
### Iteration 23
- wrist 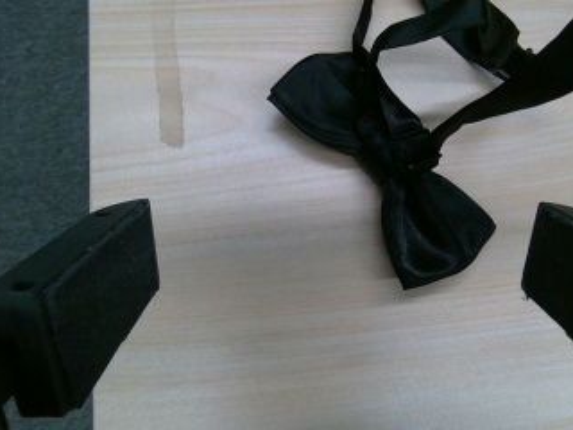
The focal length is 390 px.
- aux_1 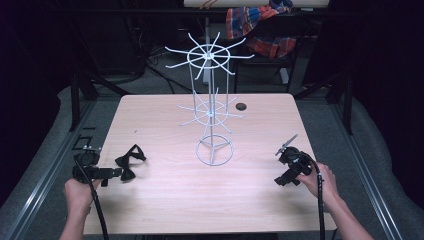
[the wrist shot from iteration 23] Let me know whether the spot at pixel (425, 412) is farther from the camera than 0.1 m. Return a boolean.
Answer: true
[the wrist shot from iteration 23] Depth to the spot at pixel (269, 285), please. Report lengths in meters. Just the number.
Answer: 0.149

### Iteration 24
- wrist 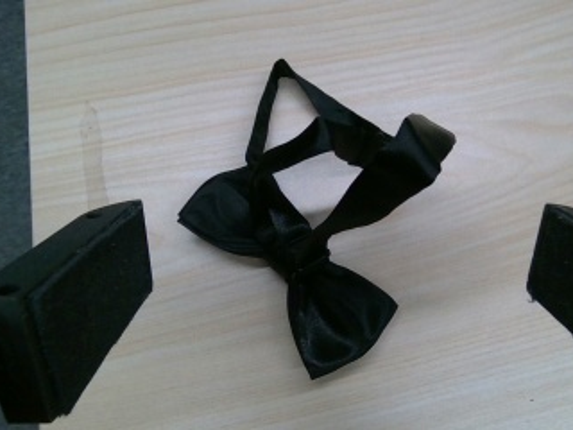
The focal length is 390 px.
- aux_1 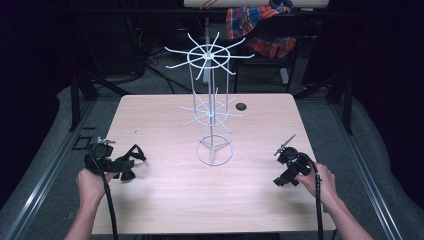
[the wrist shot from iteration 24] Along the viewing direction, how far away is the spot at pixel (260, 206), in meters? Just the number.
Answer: 0.167
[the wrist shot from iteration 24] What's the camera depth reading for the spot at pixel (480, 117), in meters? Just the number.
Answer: 0.196
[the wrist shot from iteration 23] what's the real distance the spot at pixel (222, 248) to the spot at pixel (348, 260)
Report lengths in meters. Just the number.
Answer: 0.049
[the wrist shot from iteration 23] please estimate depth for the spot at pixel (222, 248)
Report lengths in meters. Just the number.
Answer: 0.152
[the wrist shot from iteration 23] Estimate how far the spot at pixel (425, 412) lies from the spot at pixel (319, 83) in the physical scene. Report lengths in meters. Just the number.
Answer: 0.130
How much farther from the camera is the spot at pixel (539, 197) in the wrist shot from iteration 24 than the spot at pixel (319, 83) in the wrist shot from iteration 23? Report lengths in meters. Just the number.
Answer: 0.033
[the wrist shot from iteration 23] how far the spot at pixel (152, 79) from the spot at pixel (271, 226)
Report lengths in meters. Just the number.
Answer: 0.080
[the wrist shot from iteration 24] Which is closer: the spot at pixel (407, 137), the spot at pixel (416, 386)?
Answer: spot at pixel (407, 137)
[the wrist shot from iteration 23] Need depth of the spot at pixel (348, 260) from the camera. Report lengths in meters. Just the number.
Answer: 0.151
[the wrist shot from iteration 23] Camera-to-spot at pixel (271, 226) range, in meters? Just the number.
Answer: 0.154
